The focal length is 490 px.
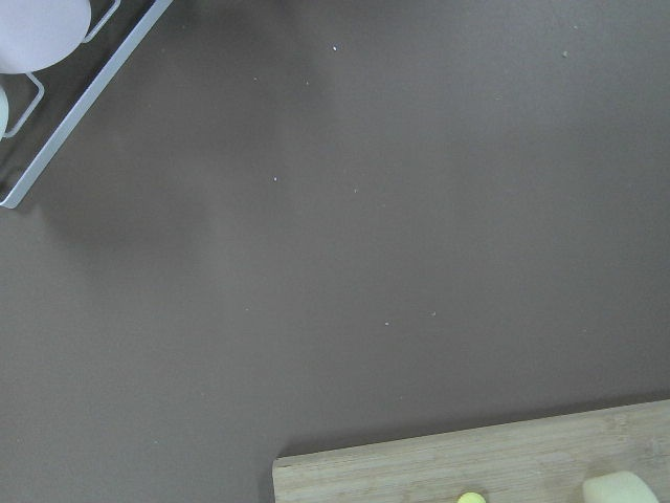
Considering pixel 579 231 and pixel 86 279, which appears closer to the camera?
pixel 86 279

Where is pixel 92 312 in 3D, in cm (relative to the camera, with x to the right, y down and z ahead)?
(-17.3, 4.2, 34.6)

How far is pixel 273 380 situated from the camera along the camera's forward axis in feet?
1.145

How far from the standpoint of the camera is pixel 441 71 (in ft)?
1.237

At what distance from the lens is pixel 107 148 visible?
35.7cm

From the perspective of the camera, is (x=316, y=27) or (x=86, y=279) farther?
(x=316, y=27)

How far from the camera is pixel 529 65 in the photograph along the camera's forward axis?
382mm

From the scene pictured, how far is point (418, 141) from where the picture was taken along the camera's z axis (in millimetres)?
371

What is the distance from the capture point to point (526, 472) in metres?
0.336

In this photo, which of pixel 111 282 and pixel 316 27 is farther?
pixel 316 27

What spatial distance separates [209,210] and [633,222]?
323 mm

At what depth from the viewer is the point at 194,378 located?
0.346 metres

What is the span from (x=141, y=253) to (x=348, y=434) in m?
0.197

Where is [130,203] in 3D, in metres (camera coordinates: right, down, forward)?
(-0.149, -0.037, 0.355)

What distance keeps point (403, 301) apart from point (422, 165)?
0.104 m

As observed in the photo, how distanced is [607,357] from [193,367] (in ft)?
1.003

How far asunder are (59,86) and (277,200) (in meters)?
0.179

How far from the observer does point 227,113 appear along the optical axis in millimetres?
365

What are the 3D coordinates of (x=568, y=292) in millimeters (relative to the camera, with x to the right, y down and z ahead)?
(176, 29, 367)

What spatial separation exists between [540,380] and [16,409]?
0.375 meters

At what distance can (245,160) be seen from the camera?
36.2 centimetres
